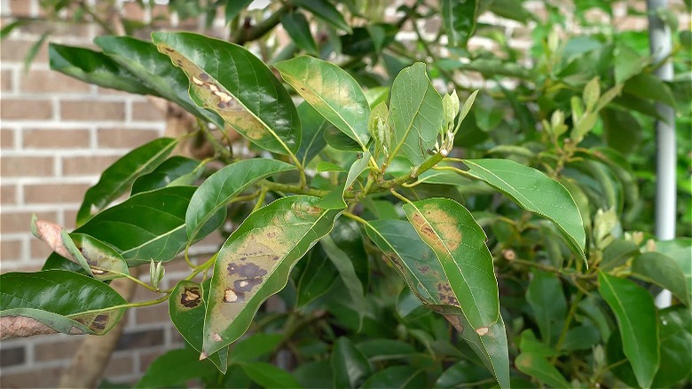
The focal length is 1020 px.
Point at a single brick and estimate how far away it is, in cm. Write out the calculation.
Location: (51, 83)
Endpoints: (19, 80), (89, 86)
Size in the image = √((89 − 19)² + (86 − 80)²) = 70 px
Physical size ≈ 19.5 cm
Distance = focal length × physical size ÷ size in the image = 1020 × 19.5 ÷ 70 = 284.1 cm
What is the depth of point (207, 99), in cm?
146.8
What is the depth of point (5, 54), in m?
2.793
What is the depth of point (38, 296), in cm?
138.7
